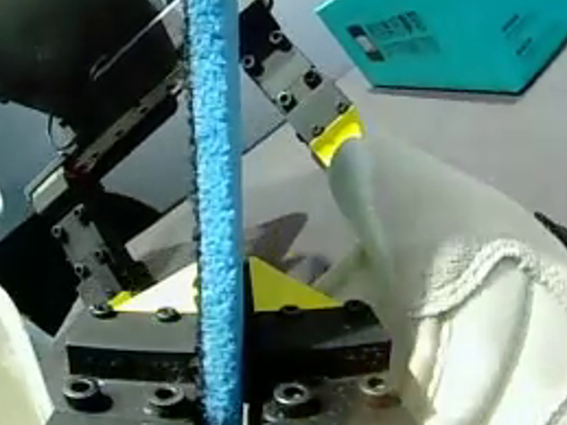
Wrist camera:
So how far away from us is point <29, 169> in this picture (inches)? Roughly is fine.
96 inches
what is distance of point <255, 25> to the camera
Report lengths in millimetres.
160 millimetres
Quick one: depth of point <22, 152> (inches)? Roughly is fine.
95 inches
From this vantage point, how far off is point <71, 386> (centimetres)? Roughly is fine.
7 centimetres
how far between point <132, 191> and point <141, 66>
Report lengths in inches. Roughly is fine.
101 inches
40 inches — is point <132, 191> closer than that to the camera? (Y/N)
N
